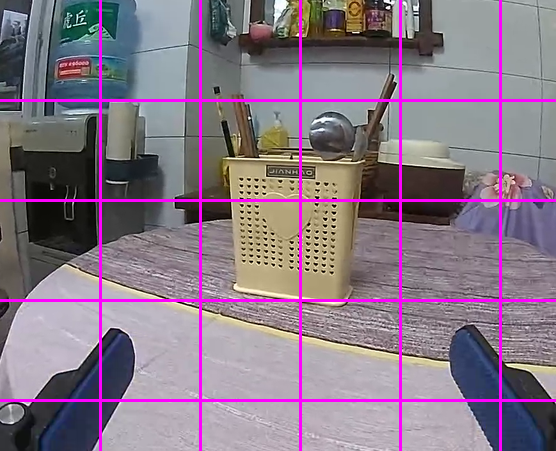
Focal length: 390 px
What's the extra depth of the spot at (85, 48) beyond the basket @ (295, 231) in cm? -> How much farther the spot at (85, 48) is than the basket @ (295, 231) from the camera: 57.3 centimetres.
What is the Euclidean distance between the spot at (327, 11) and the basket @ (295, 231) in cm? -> The real-world distance between the spot at (327, 11) and the basket @ (295, 231) is approximately 116.2 centimetres.
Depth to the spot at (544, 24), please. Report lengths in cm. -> The distance from the camera to the spot at (544, 24) is 107.1 centimetres.
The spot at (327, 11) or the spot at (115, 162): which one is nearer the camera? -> In the comparison between the spot at (327, 11) and the spot at (115, 162), the closer to the camera is the spot at (115, 162).
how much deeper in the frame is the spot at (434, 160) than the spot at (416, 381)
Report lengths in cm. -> Depth-wise, the spot at (434, 160) exceeds the spot at (416, 381) by 62.4 centimetres.
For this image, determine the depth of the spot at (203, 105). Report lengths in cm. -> The spot at (203, 105) has a depth from the camera of 126.4 centimetres.
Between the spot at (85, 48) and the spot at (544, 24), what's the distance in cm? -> The estimated distance from the spot at (544, 24) to the spot at (85, 48) is 157.8 centimetres.
